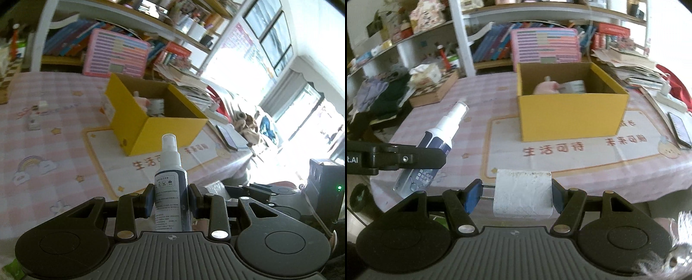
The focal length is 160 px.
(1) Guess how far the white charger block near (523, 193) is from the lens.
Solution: Its depth is about 12.3 centimeters.
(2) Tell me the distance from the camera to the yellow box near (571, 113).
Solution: Its depth is about 31.3 centimeters.
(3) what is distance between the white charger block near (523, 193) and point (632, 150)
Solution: Estimated: 33.6 centimeters.
